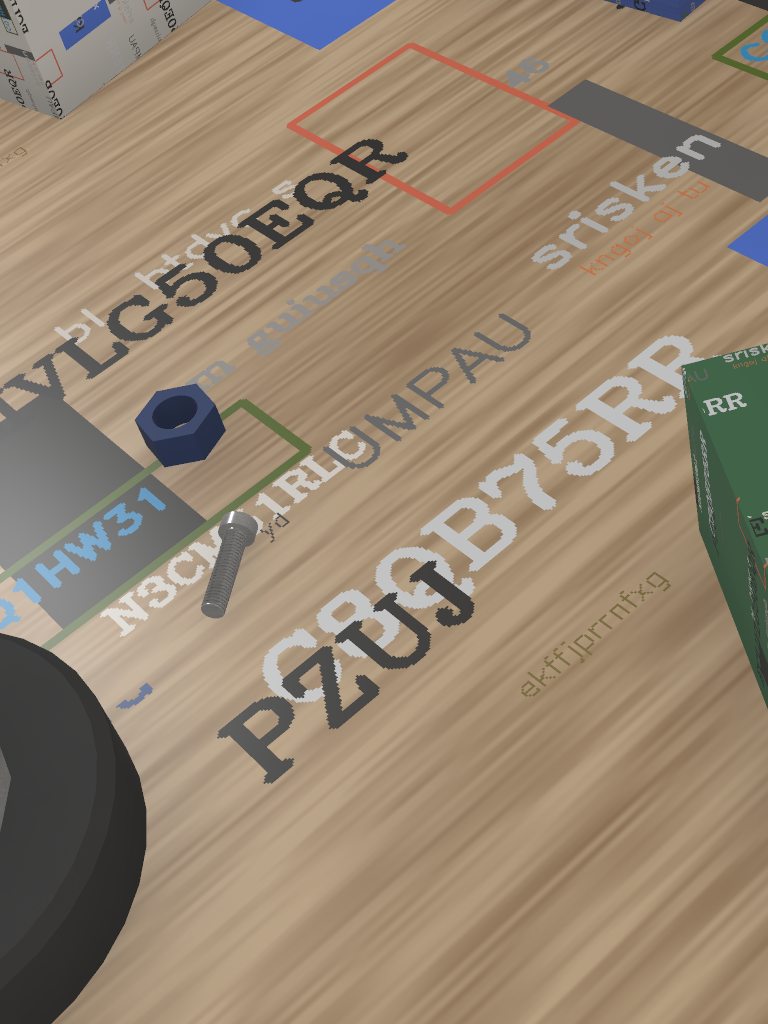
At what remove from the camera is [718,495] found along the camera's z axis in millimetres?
439

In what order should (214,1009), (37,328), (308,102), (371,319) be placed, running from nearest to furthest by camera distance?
(214,1009) < (371,319) < (37,328) < (308,102)

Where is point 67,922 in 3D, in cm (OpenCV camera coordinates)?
(-8.2, 10.7, 41.9)

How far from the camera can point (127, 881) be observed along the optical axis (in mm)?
445

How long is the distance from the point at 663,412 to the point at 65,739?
0.223 metres

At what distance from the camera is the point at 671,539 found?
0.499m

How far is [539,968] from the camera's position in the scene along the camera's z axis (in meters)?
0.414

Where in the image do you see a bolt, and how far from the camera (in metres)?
[228,560], 0.520 metres

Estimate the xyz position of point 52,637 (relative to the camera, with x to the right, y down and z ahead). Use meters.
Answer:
(-0.108, 0.041, 0.527)

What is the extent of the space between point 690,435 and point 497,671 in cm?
9.0

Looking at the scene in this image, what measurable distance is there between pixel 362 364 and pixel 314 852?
200 mm

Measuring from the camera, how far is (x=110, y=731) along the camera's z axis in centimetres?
45.6

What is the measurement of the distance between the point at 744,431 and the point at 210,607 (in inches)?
7.08

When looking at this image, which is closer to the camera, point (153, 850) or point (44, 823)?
point (44, 823)

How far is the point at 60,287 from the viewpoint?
25.79 inches

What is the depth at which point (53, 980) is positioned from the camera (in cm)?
42.2

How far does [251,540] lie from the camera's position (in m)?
0.532

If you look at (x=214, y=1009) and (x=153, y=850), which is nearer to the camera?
(x=214, y=1009)
